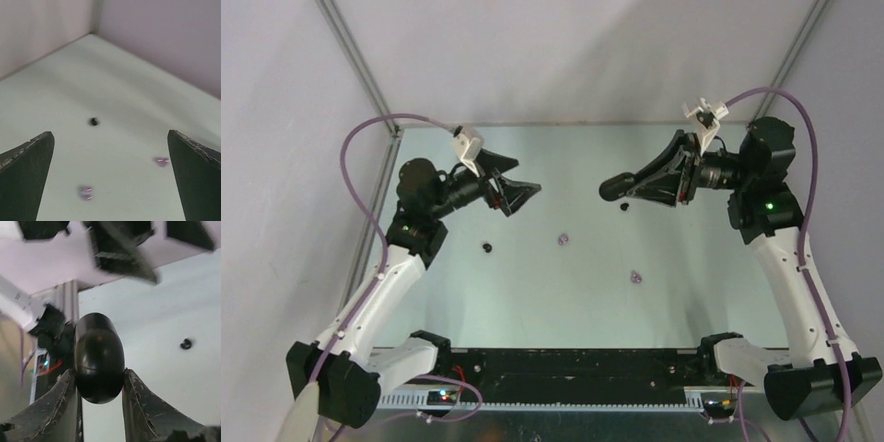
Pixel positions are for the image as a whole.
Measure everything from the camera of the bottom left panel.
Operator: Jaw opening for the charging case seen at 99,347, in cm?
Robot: 2.4
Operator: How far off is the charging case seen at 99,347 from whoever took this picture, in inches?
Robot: 5.0
